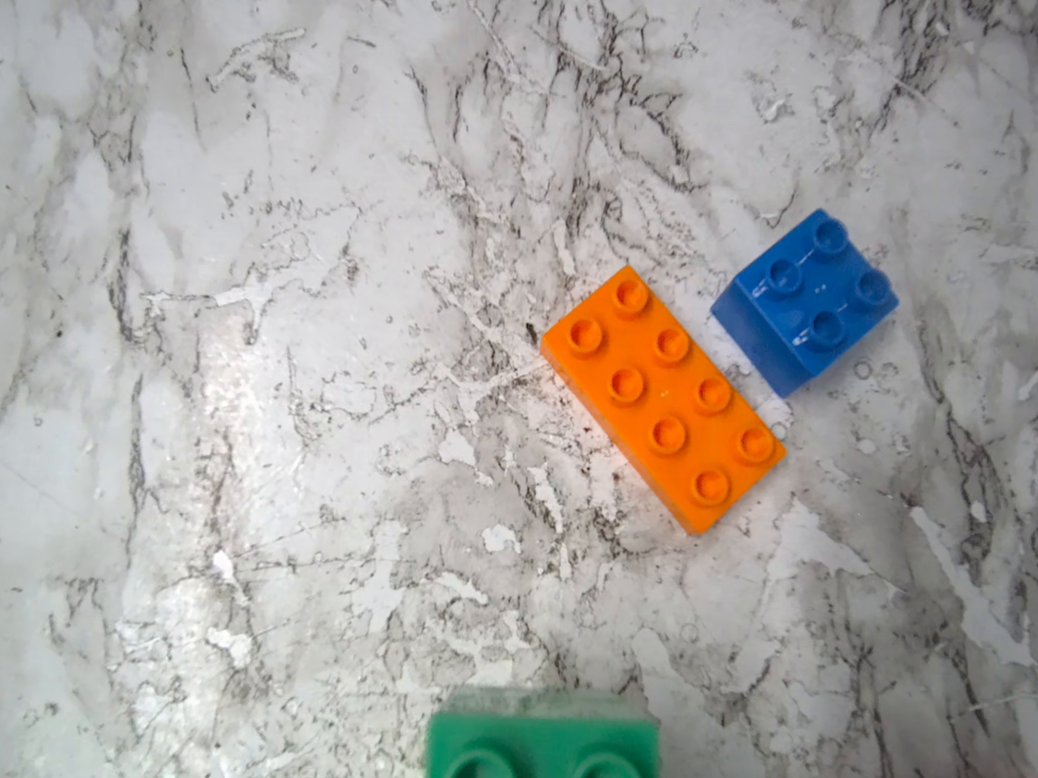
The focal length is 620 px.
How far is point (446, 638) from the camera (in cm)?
15.3
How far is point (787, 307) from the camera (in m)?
0.150
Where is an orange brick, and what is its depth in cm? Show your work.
Position in the image: (677, 418)
Opposite edges: (580, 305), (741, 495)
Apparent size = √((741 − 580)² + (495 − 305)²) = 249 px
Real size ≈ 5.9 cm
Distance from the camera = focal length × real size ÷ apparent size = 620 × 5.9 ÷ 249 = 14.7 cm
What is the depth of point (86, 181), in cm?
16.6
